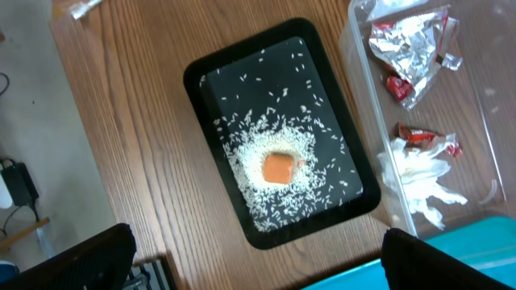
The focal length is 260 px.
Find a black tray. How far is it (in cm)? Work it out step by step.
Location: (296, 28)
Edges: (243, 40), (319, 229)
Size in the image = sqrt((319 - 243)**2 + (229 - 40)**2) = 204 px
Physical size ~ 29.0 cm
Depth = focal length * physical size / size in the image = 260 * 29.0 / 204 = 37.0 cm
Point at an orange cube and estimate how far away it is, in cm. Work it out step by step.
Location: (278, 166)
Edges: (263, 166), (291, 170)
Size in the image = sqrt((291 - 263)**2 + (170 - 166)**2) = 28 px
Physical size ~ 3.8 cm
Depth = focal length * physical size / size in the image = 260 * 3.8 / 28 = 35.3 cm
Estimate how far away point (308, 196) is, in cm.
37.8
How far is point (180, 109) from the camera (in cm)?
39.1
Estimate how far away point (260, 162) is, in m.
0.38
